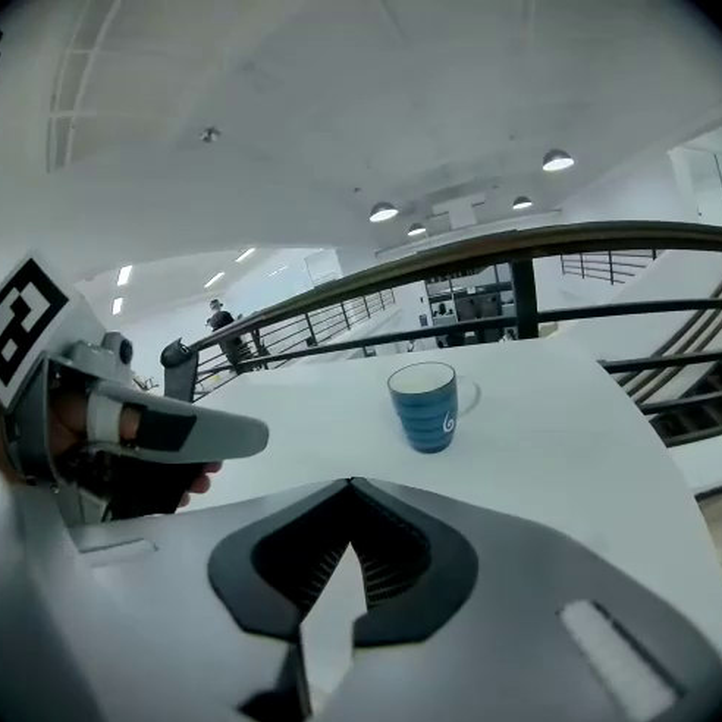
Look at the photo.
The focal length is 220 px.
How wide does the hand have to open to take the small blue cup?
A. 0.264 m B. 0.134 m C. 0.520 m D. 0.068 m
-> D
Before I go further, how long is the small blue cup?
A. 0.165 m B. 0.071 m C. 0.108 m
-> C
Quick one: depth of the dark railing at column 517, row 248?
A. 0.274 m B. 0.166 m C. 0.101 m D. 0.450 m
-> D
